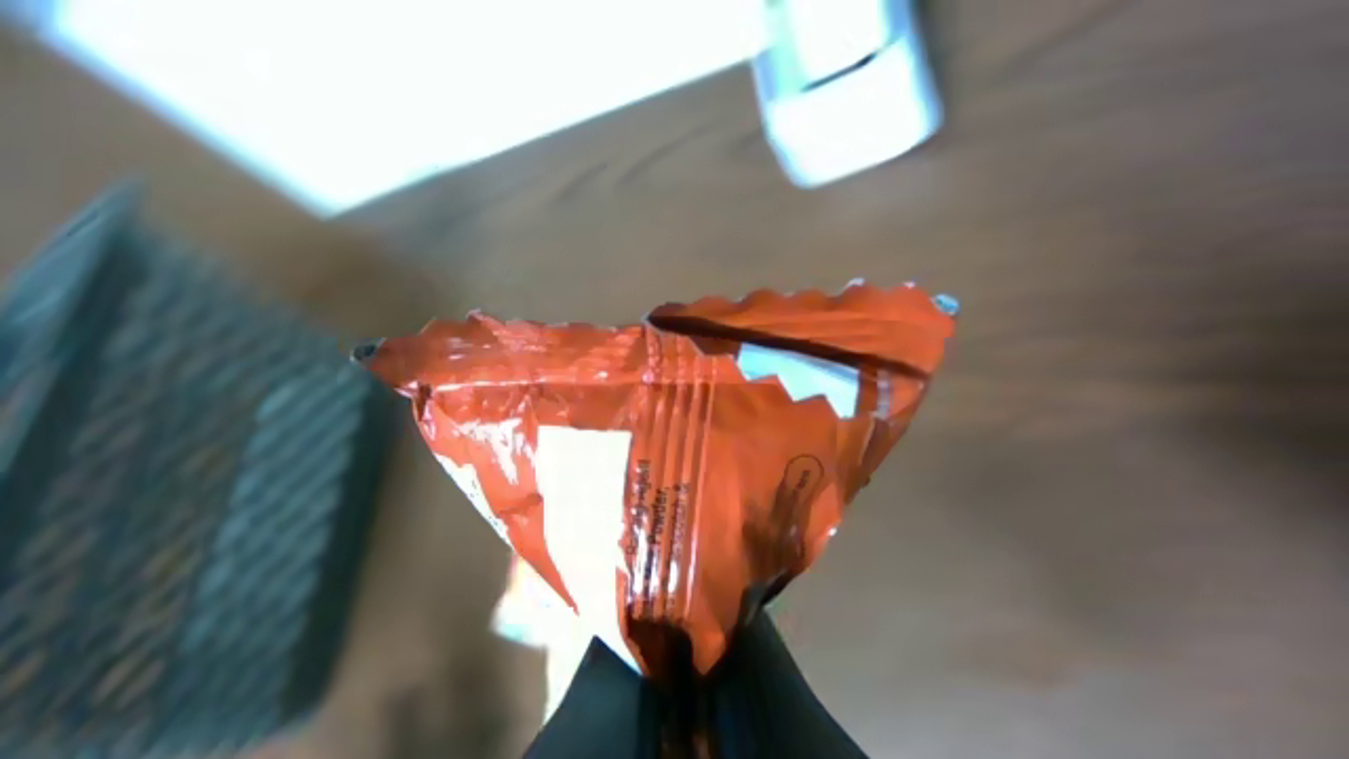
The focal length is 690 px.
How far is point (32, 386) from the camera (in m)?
0.422
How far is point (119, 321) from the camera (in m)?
0.466
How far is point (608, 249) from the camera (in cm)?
58.7
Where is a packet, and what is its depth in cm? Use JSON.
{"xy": [662, 445], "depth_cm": 7.4}
